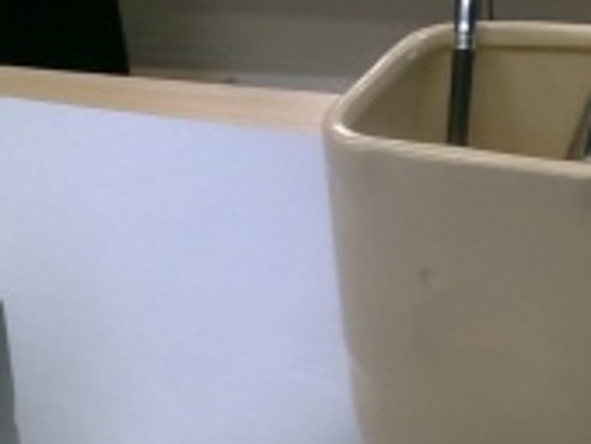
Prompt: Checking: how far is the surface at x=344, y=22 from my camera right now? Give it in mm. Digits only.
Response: 1596

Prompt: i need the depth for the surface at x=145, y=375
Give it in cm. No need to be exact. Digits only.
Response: 27

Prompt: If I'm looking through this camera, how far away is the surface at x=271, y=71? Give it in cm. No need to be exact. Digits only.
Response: 174

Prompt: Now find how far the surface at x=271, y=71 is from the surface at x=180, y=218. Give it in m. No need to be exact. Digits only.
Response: 1.42

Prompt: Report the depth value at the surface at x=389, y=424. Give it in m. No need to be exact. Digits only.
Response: 0.20

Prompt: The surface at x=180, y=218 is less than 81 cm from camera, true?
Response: Yes

